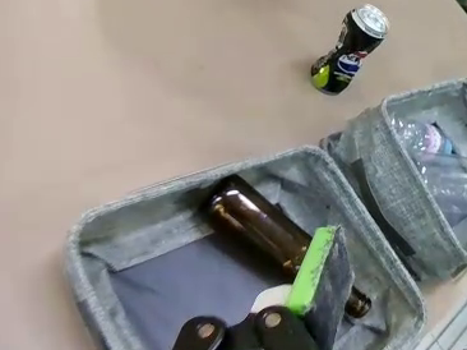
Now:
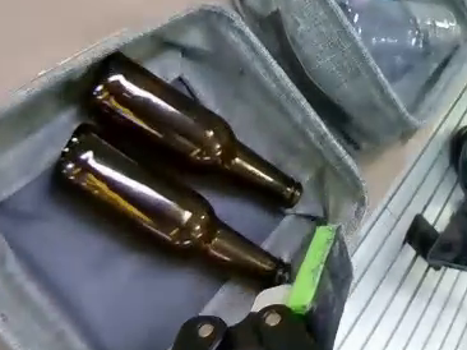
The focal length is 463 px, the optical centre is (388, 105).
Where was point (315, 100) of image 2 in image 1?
[387, 233]
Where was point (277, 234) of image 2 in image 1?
[346, 339]
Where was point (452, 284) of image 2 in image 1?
out of view
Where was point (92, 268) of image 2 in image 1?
hidden
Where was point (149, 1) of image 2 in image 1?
[255, 139]
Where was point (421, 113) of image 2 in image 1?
out of view
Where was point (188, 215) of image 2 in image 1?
hidden
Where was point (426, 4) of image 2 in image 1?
out of view
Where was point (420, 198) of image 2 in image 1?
out of view
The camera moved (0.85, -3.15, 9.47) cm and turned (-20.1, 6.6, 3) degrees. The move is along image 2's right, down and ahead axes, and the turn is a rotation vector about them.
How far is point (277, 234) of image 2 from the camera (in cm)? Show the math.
Same point in image 1: (346, 339)
Lens distortion: too large to triangulate
Estimated depth ≈ 38.4 cm
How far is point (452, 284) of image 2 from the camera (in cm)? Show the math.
Same point in image 1: out of view, so can't triangulate
Estimated depth ≈ 70.2 cm
